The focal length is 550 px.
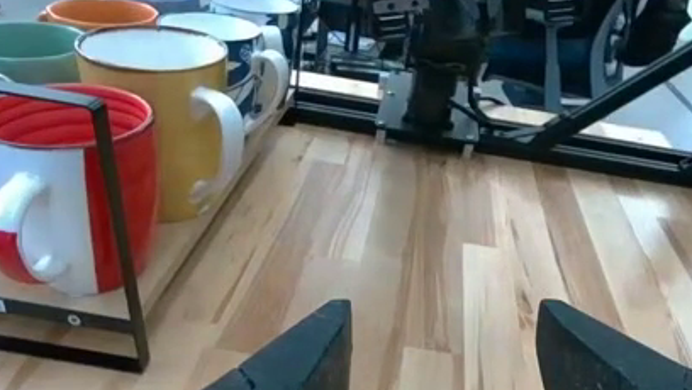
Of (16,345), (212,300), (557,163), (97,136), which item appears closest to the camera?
(97,136)

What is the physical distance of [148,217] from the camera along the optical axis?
1.107ft

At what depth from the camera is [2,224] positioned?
0.26m

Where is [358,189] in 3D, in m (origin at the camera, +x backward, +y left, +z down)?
(-0.574, -0.015, -0.006)

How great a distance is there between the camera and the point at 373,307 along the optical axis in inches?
16.50

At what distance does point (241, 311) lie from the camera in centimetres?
40.5

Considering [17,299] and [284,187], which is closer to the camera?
[17,299]

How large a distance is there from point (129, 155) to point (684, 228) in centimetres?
55.2

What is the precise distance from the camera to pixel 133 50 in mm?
387

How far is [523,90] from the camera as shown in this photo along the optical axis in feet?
7.13

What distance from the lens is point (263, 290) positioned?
1.402 feet

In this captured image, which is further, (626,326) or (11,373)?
(626,326)

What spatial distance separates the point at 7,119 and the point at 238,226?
22.4 cm

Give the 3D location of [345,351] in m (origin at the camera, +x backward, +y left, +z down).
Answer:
(-0.094, 0.000, 0.027)

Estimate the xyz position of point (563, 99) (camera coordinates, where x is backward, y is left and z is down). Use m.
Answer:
(-2.230, -0.908, -0.399)

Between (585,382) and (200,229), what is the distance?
373mm

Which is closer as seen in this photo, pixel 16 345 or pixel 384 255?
pixel 16 345

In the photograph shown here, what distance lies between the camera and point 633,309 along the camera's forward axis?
0.44 meters

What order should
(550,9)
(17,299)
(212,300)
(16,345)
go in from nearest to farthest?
(17,299)
(16,345)
(212,300)
(550,9)

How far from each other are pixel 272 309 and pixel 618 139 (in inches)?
21.28

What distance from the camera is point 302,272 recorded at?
450 millimetres

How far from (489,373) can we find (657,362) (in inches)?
12.48

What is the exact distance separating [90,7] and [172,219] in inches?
9.73
